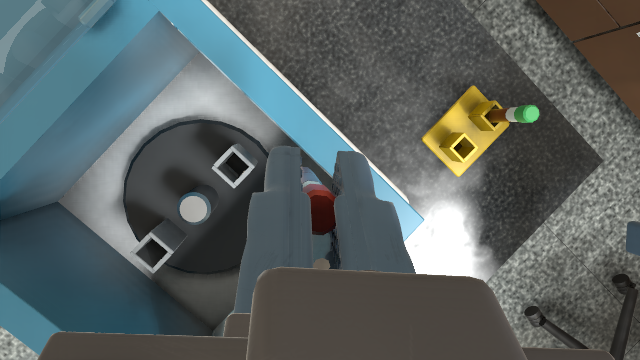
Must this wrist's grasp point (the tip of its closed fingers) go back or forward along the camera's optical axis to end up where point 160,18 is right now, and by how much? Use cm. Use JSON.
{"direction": "forward", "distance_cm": 8.6}

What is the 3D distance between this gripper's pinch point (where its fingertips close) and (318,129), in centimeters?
9.7

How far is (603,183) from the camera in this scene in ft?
4.671

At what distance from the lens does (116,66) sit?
247 mm

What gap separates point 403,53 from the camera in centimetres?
45.5

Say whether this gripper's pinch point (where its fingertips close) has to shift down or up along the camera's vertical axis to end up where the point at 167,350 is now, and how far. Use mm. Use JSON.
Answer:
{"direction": "down", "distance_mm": 26}

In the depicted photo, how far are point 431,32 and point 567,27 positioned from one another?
0.991 metres

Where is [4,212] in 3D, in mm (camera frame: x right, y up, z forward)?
(-202, -21, 281)

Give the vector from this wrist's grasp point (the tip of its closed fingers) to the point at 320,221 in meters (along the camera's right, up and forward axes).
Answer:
(0.002, -0.012, -0.022)

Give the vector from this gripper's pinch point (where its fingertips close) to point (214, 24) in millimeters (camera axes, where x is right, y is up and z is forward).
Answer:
(-56, 85, 80)

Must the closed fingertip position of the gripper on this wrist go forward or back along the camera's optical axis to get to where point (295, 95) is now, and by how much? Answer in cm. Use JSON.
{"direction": "forward", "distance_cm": 8.9}

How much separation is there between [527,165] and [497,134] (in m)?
0.052

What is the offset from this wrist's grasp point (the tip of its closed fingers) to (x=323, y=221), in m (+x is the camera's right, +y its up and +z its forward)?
(0.003, -0.012, -0.022)

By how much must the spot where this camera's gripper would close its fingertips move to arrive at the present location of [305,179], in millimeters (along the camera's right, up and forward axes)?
(-4, 1, 15)

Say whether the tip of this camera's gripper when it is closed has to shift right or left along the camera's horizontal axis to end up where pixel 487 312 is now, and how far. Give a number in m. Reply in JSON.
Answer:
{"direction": "right", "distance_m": 0.022}

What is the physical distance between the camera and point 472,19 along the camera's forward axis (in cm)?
45.8

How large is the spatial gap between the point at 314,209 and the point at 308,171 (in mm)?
71

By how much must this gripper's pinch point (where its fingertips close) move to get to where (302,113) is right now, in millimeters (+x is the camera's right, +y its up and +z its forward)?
(-8, 38, 91)

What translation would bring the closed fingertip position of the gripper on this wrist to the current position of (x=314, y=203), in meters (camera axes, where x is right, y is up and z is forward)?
(0.000, -0.007, -0.023)

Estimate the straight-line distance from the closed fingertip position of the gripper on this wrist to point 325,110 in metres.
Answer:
0.304
